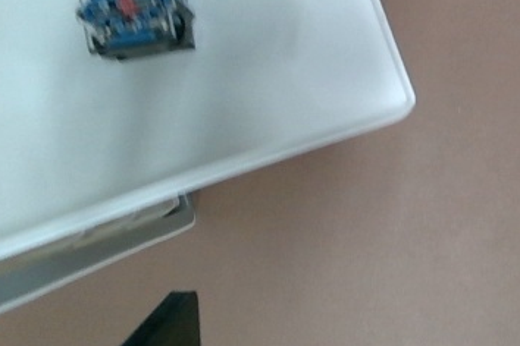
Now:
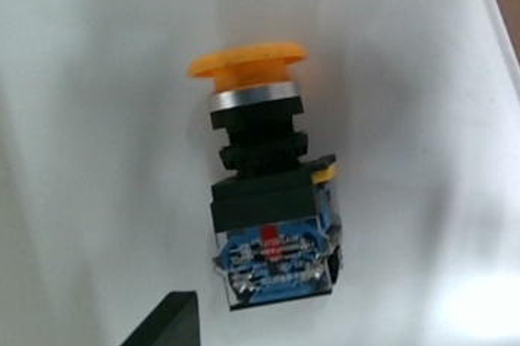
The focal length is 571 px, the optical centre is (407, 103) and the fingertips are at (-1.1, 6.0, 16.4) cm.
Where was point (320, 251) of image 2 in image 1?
[166, 6]
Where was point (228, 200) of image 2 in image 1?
out of view
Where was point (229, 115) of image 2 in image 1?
out of view
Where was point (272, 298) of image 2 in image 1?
[125, 42]
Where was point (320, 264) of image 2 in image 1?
[166, 17]
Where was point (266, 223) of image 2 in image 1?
out of view
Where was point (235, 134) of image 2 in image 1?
out of view
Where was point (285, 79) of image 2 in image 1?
out of view
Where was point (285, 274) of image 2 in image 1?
[136, 24]
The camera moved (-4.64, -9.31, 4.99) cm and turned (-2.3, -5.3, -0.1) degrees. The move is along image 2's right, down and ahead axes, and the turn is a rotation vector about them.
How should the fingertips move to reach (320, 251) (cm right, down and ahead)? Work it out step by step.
Same point in image 1: (166, 6)
Lens distortion: small
With the camera's turn undone = (166, 6) rotated by (2.3, 5.3, 0.1) degrees = (225, -14)
Disparity in y = -14 - 251 = -265 px
Pixels from centre = -14 - 103 = -117 px
Depth = (focal length * move down - pixels from centre * move ahead) / disparity = (571 * (-9.31) - (-117) * 4.99) / (-265) = (-5316.01 - (-583.83)) / (-265) = -4732.18 / (-265) = 17.9 cm
Right of the camera = (x - centre x) * depth / focal length = (320 - 407) * 17.9 / 571 = -2.7 cm
Down from the camera = (y - centre y) * depth / focal length = (251 - 103) * 17.9 / 571 = 4.6 cm
Offset = (right, down, depth) - fingertips = (-2.7, 4.6, 17.9) - (-1.1, 6.0, 16.4) = (-1.6, -1.4, 1.5) cm
Is that point where the fingertips would close? no
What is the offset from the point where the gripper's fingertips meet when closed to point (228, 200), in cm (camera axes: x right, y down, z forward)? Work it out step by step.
Same point in image 1: out of view, so can't triangulate
Estimated depth ≈ 17.7 cm
Right of the camera = (x - centre x) * depth / focal length = (228 - 407) * 17.7 / 571 = -5.5 cm
Down from the camera = (y - centre y) * depth / focal length = (200 - 103) * 17.7 / 571 = 3.0 cm
Offset = (right, down, depth) - fingertips = (-5.5, 3.0, 17.7) - (-1.1, 6.0, 16.4) = (-4.4, -3.0, 1.3) cm
Is that point where the fingertips would close? no
